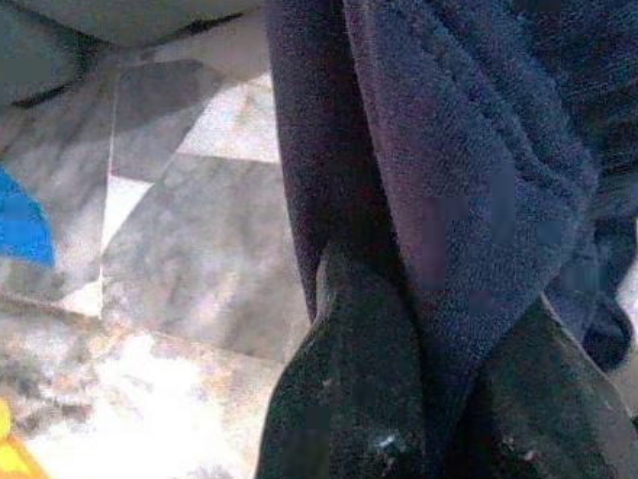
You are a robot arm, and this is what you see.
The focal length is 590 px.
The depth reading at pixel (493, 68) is 6.5 cm.
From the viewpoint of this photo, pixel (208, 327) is 93.1 cm away.
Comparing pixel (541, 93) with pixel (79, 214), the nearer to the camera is pixel (541, 93).
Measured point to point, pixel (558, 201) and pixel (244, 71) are 96.7 cm apart.
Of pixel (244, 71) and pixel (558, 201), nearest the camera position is pixel (558, 201).
